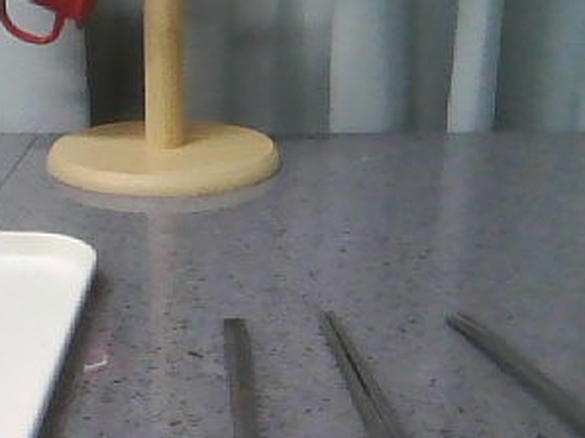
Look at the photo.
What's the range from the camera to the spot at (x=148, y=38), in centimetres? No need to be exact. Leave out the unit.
60
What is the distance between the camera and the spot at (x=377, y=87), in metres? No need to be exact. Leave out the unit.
0.70
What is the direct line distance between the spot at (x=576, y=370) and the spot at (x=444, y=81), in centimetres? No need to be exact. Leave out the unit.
38
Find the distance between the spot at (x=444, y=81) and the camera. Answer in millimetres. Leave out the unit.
718
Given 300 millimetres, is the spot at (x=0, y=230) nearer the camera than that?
No.
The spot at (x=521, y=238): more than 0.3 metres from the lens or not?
Yes.
